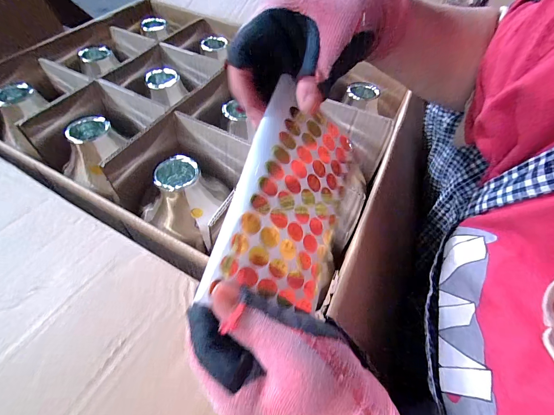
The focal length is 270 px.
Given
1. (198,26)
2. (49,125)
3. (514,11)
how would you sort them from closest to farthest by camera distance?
(514,11) < (49,125) < (198,26)

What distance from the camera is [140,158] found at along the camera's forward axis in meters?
0.34

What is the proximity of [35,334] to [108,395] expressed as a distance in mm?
76

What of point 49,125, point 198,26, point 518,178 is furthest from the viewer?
point 198,26

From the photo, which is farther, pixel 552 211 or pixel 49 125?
pixel 49 125

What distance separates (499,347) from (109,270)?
0.29m

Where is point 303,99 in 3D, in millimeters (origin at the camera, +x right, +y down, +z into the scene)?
(16, -68, 170)

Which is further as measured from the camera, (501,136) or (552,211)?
(501,136)

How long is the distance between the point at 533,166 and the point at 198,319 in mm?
238

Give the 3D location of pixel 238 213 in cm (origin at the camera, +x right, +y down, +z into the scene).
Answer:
(-2.1, 0.3, 14.9)

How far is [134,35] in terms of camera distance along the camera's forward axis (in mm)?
485

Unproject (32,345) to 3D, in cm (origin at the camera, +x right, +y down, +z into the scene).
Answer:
(-17.8, 10.0, 19.7)

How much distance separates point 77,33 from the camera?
1.666 ft

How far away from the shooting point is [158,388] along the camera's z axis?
185mm

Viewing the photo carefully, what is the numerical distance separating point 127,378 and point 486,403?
23.5 centimetres

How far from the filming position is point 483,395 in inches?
6.76

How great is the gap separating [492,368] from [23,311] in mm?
335

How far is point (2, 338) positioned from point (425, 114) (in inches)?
20.69

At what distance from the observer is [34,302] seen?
213 millimetres

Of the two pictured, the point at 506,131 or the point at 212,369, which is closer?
the point at 212,369

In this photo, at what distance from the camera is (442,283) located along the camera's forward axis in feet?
0.82

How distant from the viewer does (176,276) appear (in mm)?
234

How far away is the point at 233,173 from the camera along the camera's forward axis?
0.38 meters
